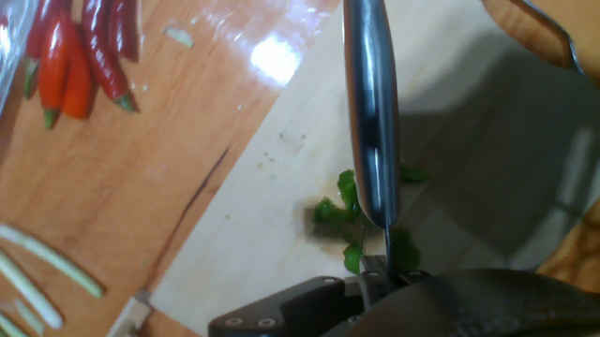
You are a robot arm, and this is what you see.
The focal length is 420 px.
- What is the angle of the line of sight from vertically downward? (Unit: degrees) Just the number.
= 12
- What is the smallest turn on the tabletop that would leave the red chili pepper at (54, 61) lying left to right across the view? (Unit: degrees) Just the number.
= 76
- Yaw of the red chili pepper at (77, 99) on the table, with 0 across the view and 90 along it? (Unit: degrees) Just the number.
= 79
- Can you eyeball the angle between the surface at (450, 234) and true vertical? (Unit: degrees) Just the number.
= 89
